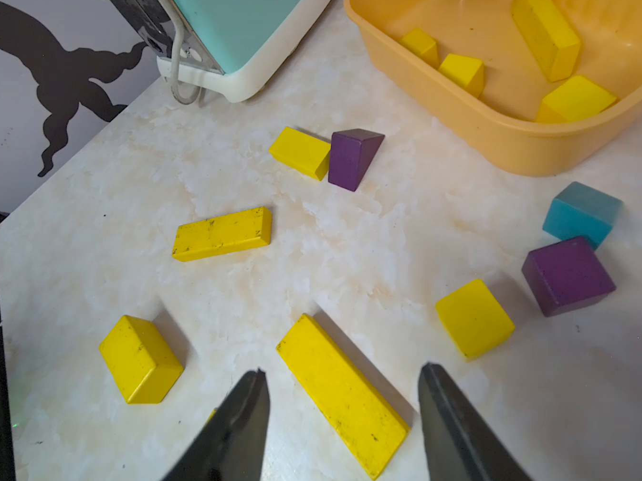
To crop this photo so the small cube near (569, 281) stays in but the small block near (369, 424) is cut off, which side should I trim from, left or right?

left

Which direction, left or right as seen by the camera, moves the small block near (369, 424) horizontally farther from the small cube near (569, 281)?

left

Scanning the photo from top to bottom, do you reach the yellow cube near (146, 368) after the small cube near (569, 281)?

yes

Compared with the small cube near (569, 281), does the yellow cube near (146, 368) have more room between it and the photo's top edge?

yes

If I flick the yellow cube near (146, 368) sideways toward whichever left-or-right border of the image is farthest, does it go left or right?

right

